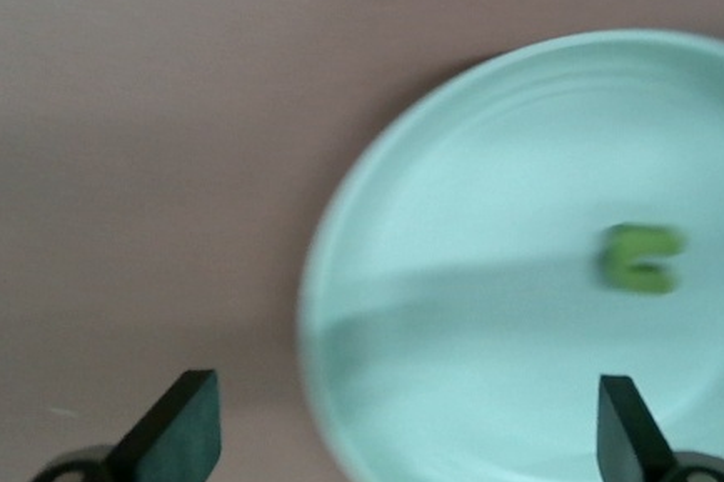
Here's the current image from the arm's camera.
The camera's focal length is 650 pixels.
> In the image from the wrist camera, what shift lines the gripper up on the green plate @ (501, 170)? No need to be exact.
right by 27 millimetres and up by 47 millimetres
> How far ahead of the fingertips is the green plate @ (501, 170), measured along the gripper's pointing direction? No need to be exact.
62 millimetres
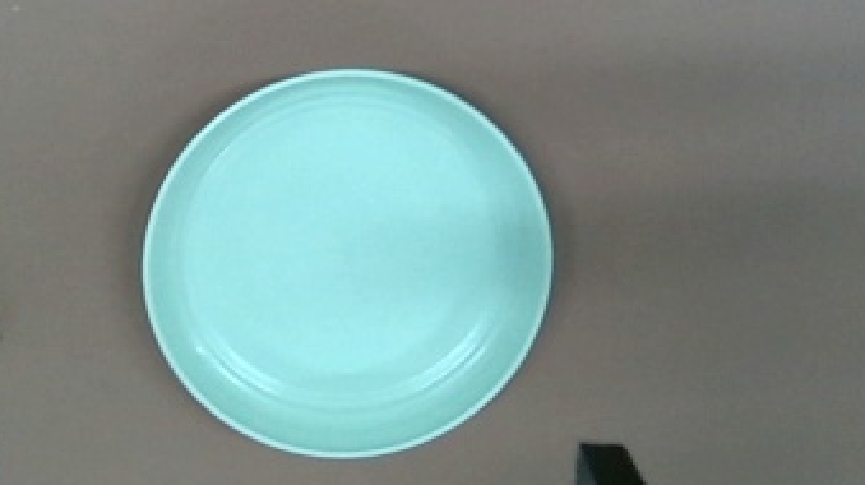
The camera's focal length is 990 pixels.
> How far ahead of the fingertips is the green plate @ (348, 264), measured along the gripper's pointing direction? No need to be exact.
334 millimetres
